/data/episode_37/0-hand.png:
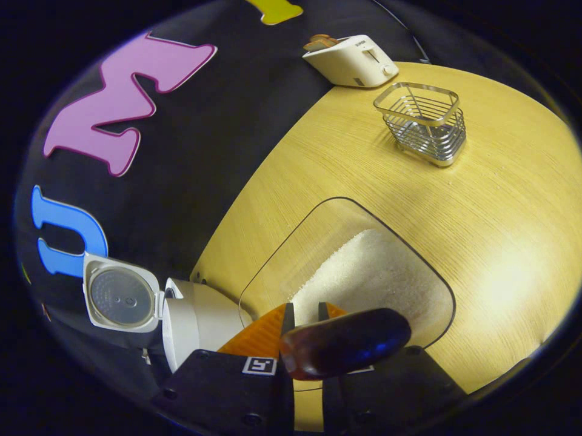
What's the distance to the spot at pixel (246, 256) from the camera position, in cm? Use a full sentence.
The estimated depth of the spot at pixel (246, 256) from the camera is 45.7 centimetres.
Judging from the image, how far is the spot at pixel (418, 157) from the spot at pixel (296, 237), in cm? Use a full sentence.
The spot at pixel (296, 237) lies at a distance from the spot at pixel (418, 157) of about 27.3 centimetres.
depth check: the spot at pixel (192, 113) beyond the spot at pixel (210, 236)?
nope
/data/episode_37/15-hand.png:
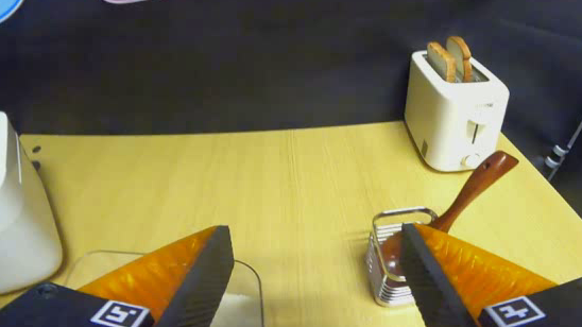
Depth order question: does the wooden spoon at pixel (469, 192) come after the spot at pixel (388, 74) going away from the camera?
nope
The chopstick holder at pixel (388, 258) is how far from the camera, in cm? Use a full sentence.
The z-distance from the camera to the chopstick holder at pixel (388, 258) is 34.1 centimetres.
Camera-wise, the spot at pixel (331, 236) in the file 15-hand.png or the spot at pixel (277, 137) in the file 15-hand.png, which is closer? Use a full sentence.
In the comparison between the spot at pixel (331, 236) in the file 15-hand.png and the spot at pixel (277, 137) in the file 15-hand.png, the closer to the camera is the spot at pixel (331, 236) in the file 15-hand.png.
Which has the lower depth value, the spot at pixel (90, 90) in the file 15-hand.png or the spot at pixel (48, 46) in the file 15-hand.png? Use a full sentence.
The nearer to the camera, of the spot at pixel (90, 90) in the file 15-hand.png and the spot at pixel (48, 46) in the file 15-hand.png, is the spot at pixel (48, 46) in the file 15-hand.png.
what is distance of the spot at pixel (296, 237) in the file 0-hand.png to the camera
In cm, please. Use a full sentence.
The spot at pixel (296, 237) in the file 0-hand.png sits 36.9 centimetres from the camera.
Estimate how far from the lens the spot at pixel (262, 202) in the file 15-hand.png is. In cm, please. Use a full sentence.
Judging by eye, the spot at pixel (262, 202) in the file 15-hand.png is 52.9 centimetres from the camera.
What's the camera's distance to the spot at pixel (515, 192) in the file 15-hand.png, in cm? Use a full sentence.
Measured from the camera, the spot at pixel (515, 192) in the file 15-hand.png is 47.5 centimetres away.
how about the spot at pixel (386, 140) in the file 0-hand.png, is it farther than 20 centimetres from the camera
yep
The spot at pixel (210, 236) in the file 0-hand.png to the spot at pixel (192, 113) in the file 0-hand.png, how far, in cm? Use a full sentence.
A string stretched from the spot at pixel (210, 236) in the file 0-hand.png to the spot at pixel (192, 113) in the file 0-hand.png would measure 43.4 centimetres.
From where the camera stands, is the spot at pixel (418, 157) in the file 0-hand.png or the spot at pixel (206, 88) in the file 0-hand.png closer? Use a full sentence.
Of the spot at pixel (418, 157) in the file 0-hand.png and the spot at pixel (206, 88) in the file 0-hand.png, the one in front from the camera's view is the spot at pixel (418, 157) in the file 0-hand.png.
